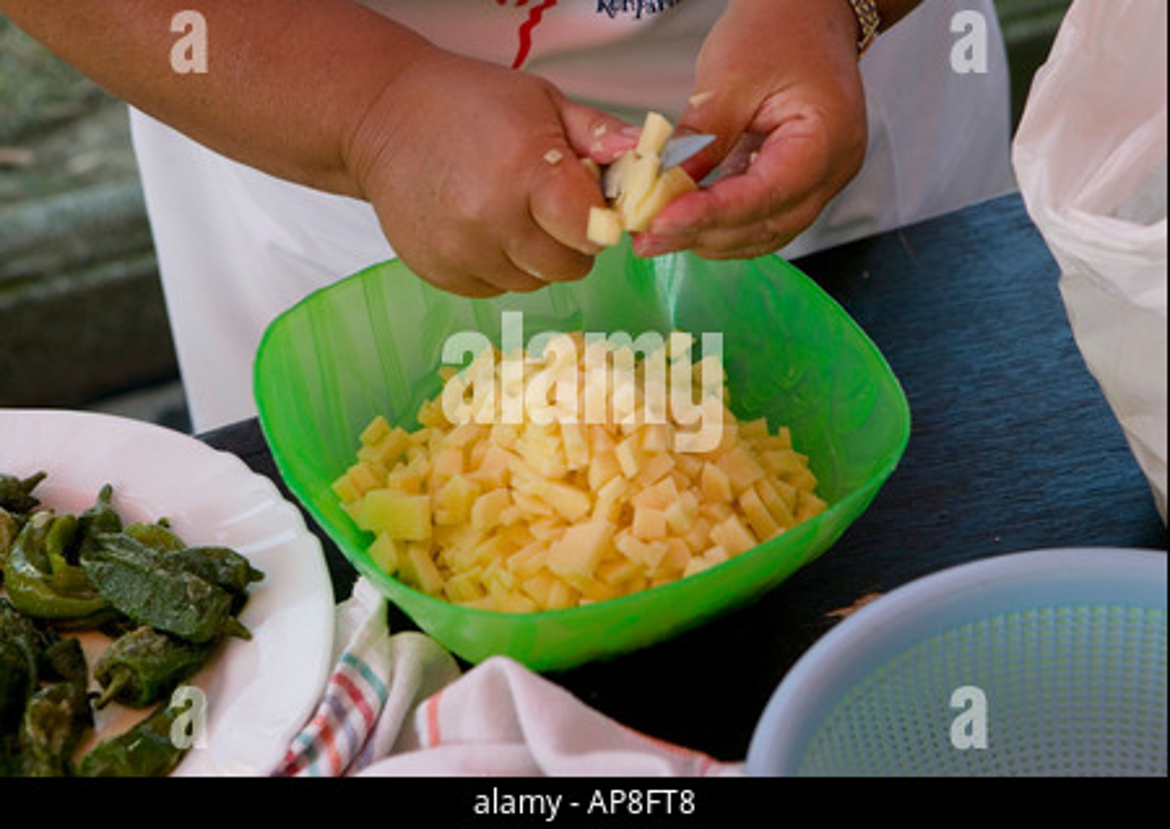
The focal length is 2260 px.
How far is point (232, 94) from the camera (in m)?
0.899
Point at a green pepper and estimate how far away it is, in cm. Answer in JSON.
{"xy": [159, 591], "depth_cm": 83.4}
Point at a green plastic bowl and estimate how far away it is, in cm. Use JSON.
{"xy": [630, 297], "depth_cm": 96.3}
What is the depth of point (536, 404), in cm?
86.1
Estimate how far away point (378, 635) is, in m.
0.836
